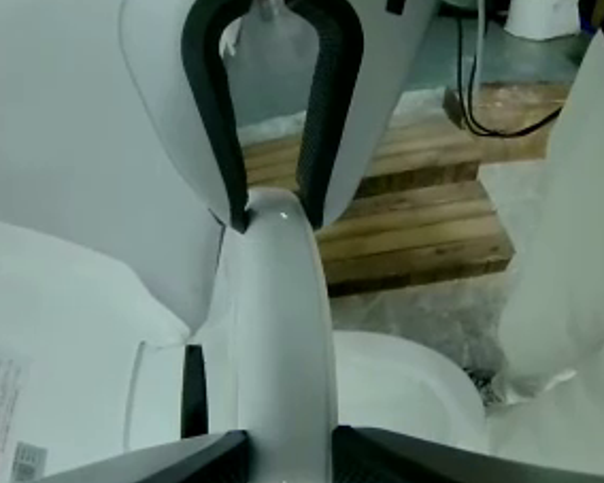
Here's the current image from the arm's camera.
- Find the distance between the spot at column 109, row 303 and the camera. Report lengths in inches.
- 17.0 inches.
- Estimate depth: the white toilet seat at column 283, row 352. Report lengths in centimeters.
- 9.7 centimeters.
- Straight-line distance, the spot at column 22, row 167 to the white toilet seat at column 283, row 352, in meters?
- 0.593 meters.
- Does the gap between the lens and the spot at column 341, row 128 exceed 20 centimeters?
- No.
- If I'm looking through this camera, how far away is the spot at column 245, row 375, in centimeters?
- 9.7 centimeters.
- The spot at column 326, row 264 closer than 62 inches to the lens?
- Yes.
